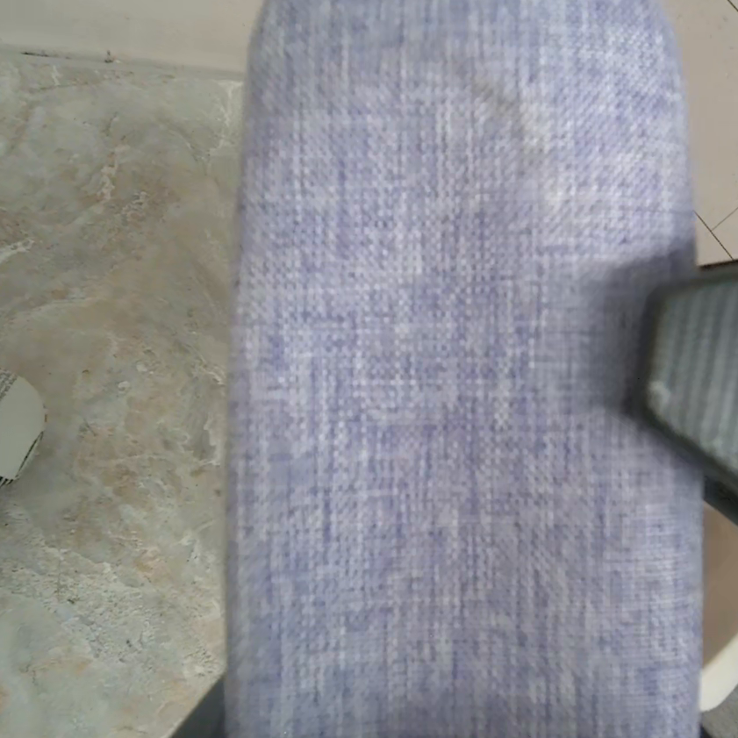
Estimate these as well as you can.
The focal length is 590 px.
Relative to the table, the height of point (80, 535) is 0.0 cm.
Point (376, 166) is 30.2 cm above the table.
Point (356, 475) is 28.3 cm above the table.
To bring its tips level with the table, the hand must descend 24.9 cm.
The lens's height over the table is 33.8 cm.
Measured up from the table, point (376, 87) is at 30.6 cm.
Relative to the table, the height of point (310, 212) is 29.6 cm.
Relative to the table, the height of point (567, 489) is 29.4 cm.
